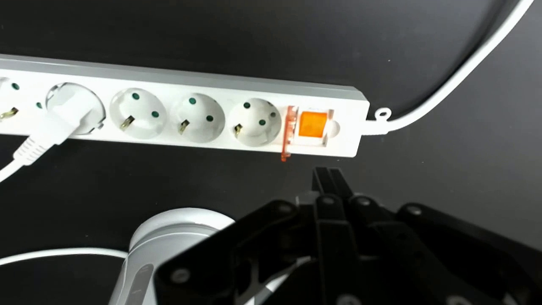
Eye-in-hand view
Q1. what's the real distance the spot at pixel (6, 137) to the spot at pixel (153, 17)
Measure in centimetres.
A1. Around 16.8 cm

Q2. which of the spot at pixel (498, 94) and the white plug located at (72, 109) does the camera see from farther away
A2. The spot at pixel (498, 94)

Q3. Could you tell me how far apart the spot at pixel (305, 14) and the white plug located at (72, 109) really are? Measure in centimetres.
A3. Around 17.8 cm

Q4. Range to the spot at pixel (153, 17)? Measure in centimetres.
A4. Around 22.9 cm

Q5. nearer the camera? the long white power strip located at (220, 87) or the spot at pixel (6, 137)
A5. The long white power strip located at (220, 87)

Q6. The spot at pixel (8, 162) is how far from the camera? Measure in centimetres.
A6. Around 27.8 cm

